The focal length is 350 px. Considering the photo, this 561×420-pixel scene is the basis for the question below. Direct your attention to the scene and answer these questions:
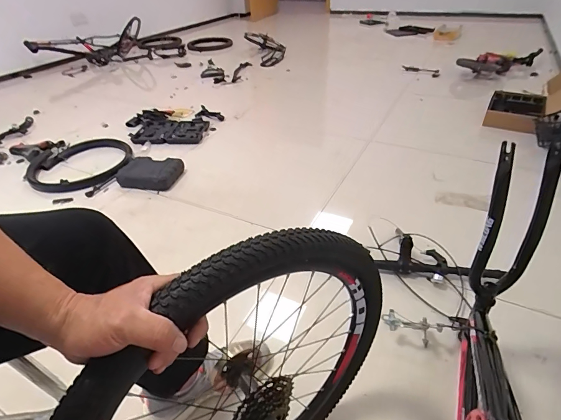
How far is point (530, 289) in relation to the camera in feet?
4.766

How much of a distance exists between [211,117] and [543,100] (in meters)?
1.772

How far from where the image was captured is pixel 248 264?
1.225 feet

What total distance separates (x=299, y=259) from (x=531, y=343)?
2.465ft

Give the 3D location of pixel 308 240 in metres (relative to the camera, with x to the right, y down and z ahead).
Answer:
(0.034, 0.037, 0.429)

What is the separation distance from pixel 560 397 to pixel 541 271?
86.6cm

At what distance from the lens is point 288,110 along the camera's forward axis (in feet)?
7.682

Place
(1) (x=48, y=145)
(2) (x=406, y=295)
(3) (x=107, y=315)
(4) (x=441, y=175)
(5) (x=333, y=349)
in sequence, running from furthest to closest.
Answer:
(1) (x=48, y=145)
(4) (x=441, y=175)
(2) (x=406, y=295)
(5) (x=333, y=349)
(3) (x=107, y=315)

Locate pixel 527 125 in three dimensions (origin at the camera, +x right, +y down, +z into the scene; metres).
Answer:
(1.183, -0.407, 1.659)

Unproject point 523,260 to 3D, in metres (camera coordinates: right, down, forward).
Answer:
(0.505, 0.105, 0.717)

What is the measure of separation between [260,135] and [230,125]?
183 mm

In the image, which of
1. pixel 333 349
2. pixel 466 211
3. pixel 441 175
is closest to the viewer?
pixel 333 349

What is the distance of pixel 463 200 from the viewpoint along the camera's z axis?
50.13 inches

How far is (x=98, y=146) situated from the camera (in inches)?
70.59

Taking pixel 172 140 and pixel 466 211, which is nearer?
pixel 466 211

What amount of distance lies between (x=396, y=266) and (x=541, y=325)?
1.192ft

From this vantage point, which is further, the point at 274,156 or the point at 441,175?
the point at 274,156

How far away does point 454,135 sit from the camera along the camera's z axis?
78.98 inches

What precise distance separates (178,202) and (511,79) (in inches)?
92.91

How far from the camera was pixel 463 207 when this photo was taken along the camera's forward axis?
49.86 inches

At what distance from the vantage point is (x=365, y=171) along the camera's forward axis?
1.717m

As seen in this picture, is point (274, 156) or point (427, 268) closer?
point (427, 268)

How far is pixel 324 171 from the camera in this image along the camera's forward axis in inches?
72.62
